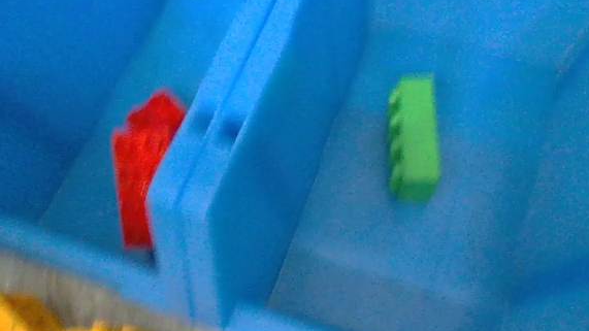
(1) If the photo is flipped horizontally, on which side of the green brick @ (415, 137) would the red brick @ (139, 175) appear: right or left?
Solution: right
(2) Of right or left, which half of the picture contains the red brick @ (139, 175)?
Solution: left
